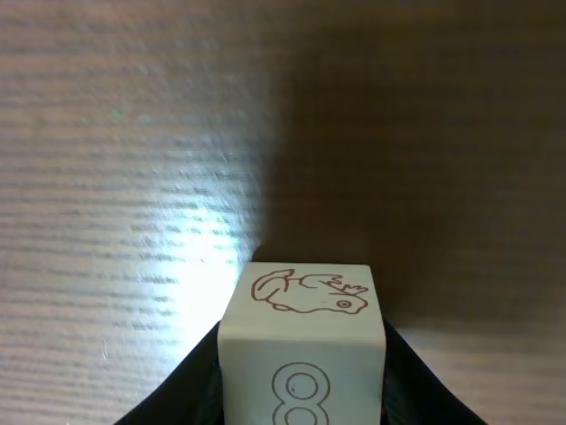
- Let me know the depth of the cream block at pixel column 301, row 337. (Unit: centimetres)
- About 7.3 cm.
- Let me know the depth of the point at column 59, row 206. (Unit: centimetres)
- About 10.0 cm.
- Let me know the depth of the point at column 475, row 316. (Unit: centimetres)
- About 9.5 cm.
- Let me know the depth of the point at column 511, row 401. (Unit: centimetres)
- About 10.1 cm.
